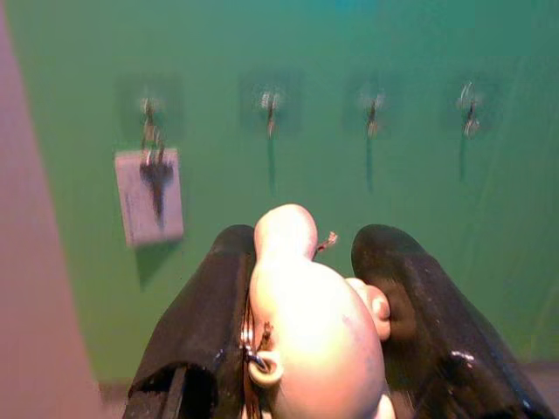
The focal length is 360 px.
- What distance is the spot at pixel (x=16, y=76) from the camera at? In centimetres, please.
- 29.0 cm
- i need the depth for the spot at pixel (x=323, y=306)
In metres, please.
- 0.063 m
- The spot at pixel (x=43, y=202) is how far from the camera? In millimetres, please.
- 333 mm
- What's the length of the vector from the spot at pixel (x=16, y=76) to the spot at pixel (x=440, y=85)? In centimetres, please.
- 36.5 cm
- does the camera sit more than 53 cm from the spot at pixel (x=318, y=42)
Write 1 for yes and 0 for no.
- 0
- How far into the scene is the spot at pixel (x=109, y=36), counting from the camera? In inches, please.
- 11.1 in
